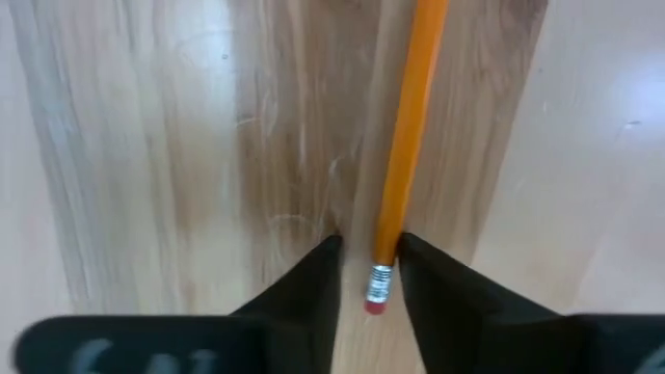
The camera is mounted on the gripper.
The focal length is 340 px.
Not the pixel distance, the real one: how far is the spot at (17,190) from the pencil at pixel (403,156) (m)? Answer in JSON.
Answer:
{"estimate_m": 0.10}
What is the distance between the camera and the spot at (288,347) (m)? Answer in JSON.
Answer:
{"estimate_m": 0.04}
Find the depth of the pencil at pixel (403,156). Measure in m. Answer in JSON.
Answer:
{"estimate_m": 0.09}
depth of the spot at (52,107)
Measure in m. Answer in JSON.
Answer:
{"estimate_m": 0.08}
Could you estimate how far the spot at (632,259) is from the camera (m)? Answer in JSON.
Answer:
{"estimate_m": 0.11}
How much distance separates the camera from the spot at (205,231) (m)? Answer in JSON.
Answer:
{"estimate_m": 0.09}
